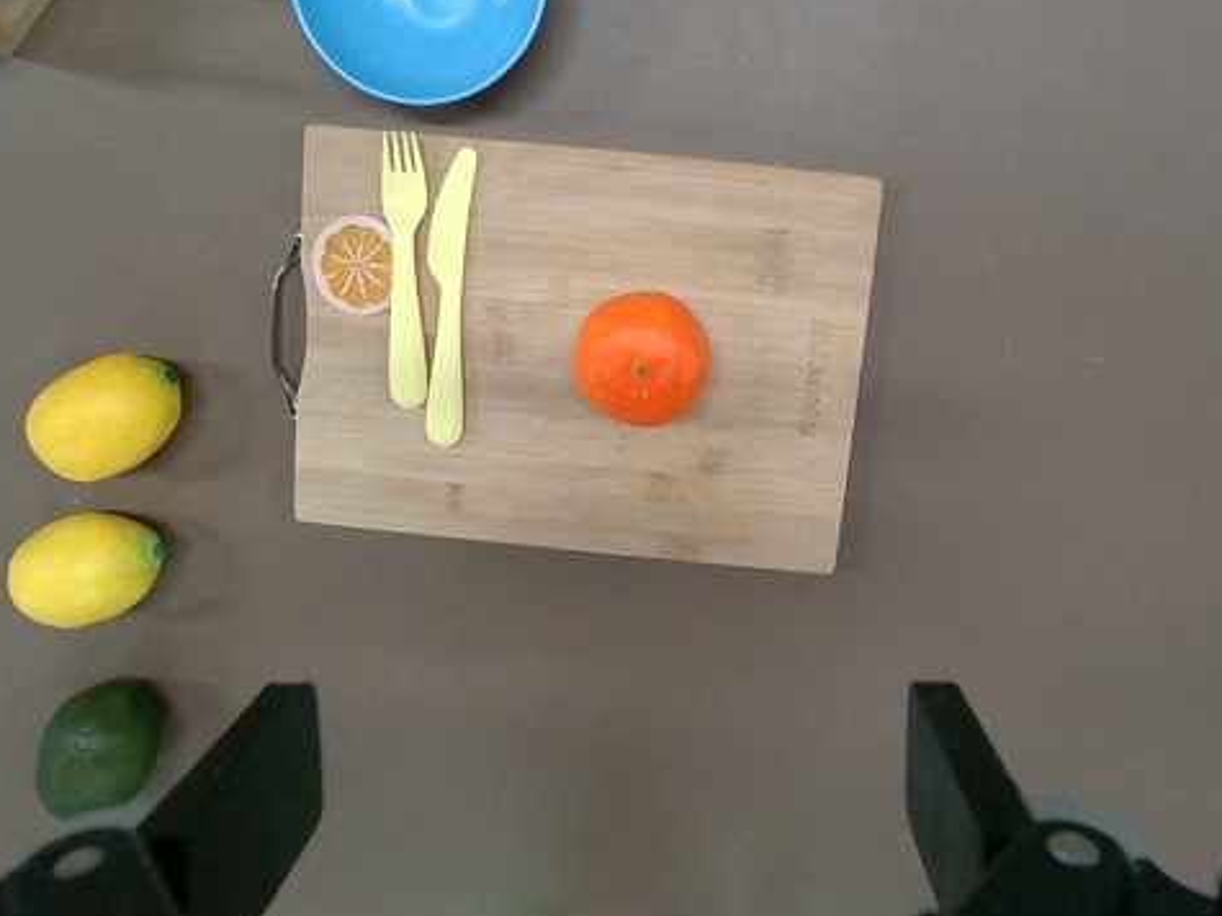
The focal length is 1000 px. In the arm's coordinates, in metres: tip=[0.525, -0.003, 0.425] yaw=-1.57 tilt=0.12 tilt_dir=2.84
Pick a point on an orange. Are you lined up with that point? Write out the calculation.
Orange: pixel (647, 353)
Going straight down, the gripper lands at: (685, 291)
Error right in the picture ≈ -0.019 m
Error up in the picture ≈ -0.022 m
Picture right, in the arm's axes = (cos(yaw), sin(yaw)) = (cos(-1.57), sin(-1.57)) = (0.001, -1.000)
Picture up, in the arm's axes = (-sin(yaw), cos(yaw)) = (1.000, 0.001)
Move = error right · picture right + error up · picture up = -0.019 · (0.001, -1.000) + (-0.022) · (1.000, 0.001) = (-0.022, 0.019) m
Target = tip + move = (0.525, -0.003) + (-0.022, 0.019) = (0.503, 0.016) m
Length of the move = √((-0.022)² + 0.019²) = 0.029 m
Lined up (within 0.02 m)? 0.029 ≥ 0.02, so no
